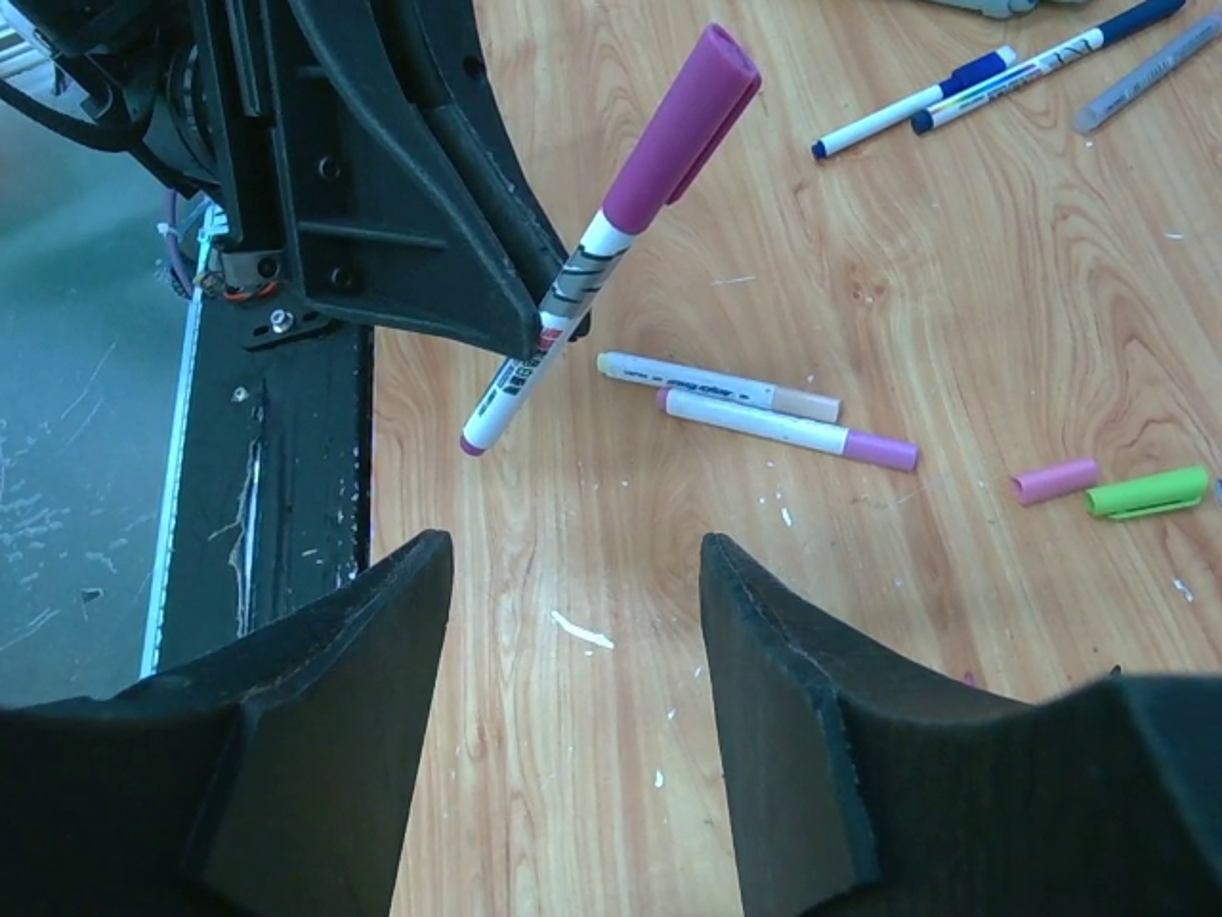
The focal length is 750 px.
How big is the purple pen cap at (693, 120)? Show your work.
True size ≈ 4.1 cm
Opposite edges: (626, 234), (739, 46)
Apparent size = sqrt((739 - 626)^2 + (234 - 46)^2) = 219 px
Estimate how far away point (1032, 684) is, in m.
0.28
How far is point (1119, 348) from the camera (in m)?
0.32
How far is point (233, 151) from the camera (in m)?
0.20
